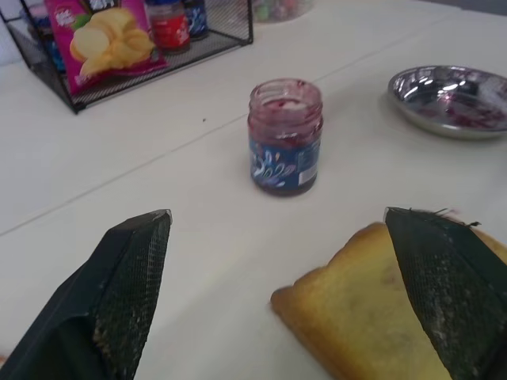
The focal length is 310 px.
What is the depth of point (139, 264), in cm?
7.6
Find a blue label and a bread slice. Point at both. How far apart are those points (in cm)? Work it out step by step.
Blue label: at (286, 169), depth ≈ 23.0 cm
Bread slice: at (347, 310), depth ≈ 16.5 cm
Difference across the image ≈ 8.3 cm
Depth difference = 23.0 - 16.5 = 6.5 cm
Straight-line distance = sqrt(difference across the image^2 + depth difference^2) = sqrt(8.3^2 + 6.5^2) = 10.5 cm
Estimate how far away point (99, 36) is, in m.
0.366
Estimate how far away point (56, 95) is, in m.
0.408
